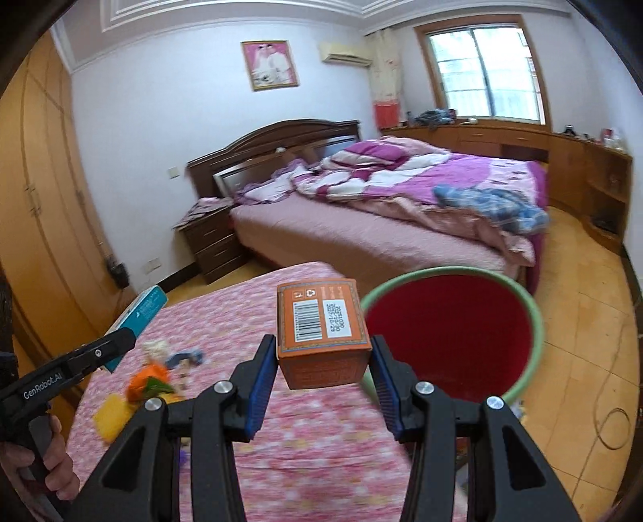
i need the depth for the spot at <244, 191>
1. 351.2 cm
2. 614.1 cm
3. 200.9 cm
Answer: 3
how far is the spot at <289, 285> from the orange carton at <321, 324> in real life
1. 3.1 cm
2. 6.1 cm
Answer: 1
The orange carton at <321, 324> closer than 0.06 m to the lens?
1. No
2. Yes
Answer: 1
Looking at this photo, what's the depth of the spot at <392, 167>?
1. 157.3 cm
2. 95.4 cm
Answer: 1
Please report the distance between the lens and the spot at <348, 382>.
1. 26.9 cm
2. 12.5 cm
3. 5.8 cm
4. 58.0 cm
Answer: 2
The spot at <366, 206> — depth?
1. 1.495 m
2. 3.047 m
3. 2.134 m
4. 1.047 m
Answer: 4
